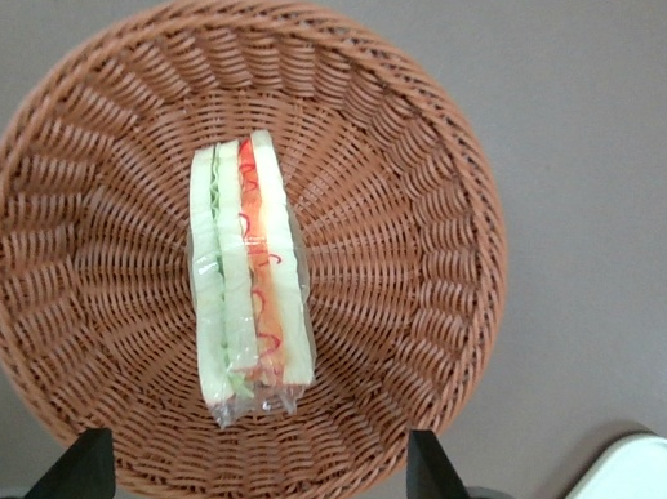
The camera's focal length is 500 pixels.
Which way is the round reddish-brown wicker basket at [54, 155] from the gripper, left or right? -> Left, that's it.
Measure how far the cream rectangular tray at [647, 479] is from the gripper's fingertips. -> My estimate: 335 millimetres.
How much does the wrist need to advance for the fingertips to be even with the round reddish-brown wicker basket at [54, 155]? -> Looks like 132 millimetres.
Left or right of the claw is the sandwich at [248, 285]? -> Left.
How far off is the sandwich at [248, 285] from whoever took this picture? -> The depth is 224 millimetres.
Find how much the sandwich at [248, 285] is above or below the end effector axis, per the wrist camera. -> Offset is 38 millimetres up.
